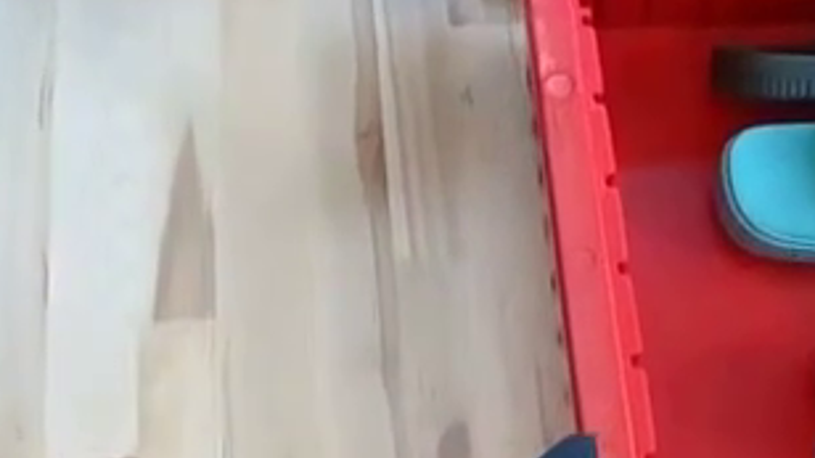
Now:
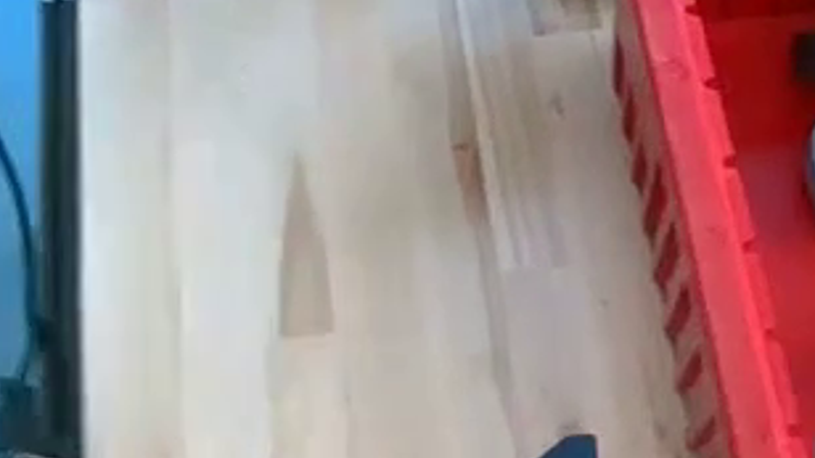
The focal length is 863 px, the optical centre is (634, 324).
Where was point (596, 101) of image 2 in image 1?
[509, 97]
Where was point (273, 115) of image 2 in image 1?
[167, 83]
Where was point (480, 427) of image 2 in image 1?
[363, 425]
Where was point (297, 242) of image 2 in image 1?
[182, 219]
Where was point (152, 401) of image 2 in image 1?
[9, 376]
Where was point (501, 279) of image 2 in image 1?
[396, 273]
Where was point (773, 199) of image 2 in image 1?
[680, 212]
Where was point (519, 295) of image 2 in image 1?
[414, 290]
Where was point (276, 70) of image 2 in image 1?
[174, 35]
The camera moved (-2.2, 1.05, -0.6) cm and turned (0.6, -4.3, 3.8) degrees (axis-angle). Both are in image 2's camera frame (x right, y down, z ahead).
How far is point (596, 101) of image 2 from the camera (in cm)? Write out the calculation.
Same point in image 1: (509, 97)
Lens distortion: small
With the camera's turn undone = (509, 97) rotated by (-0.6, 4.3, -3.8) degrees = (560, 115)
Shift in x = 560 - 596 = -36 px
Pixels from centre = 560 - 634 = -74 px
Depth = (focal length · move right - pixels from centre · move ahead) / shift = (863 · (-2.2) - (-74) · (-0.6)) / (-36) = (-1898.6 - 44.4) / (-36) = -1943 / (-36) = 54.0 cm
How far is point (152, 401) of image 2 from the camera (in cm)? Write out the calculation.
Same point in image 1: (9, 376)
Lens distortion: too large to triangulate
Estimated depth ≈ 47.1 cm
